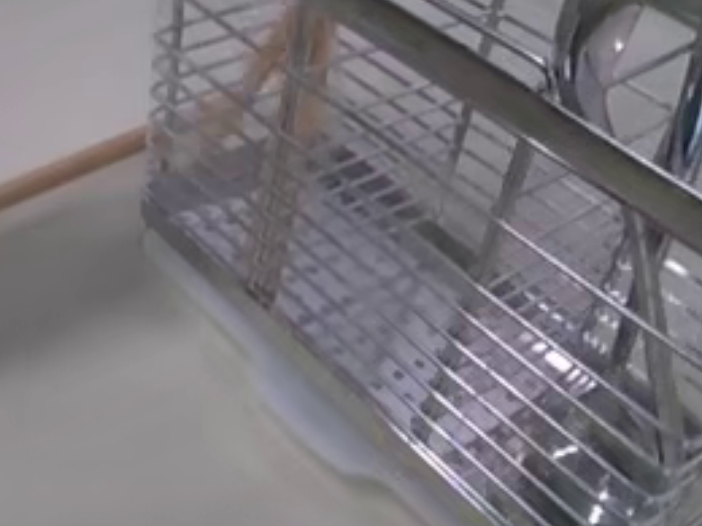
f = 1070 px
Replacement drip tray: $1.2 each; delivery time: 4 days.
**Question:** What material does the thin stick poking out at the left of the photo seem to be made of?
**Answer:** Wood

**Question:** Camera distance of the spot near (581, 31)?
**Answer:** Roughly 244 millimetres from the viewpoint.

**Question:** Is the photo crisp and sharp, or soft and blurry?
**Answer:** Soft and blurry

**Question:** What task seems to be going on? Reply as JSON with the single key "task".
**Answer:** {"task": "handling or storing utensils in a rack"}

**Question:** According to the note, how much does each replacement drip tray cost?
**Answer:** $1.2

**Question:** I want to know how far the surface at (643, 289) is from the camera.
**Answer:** 237 millimetres.

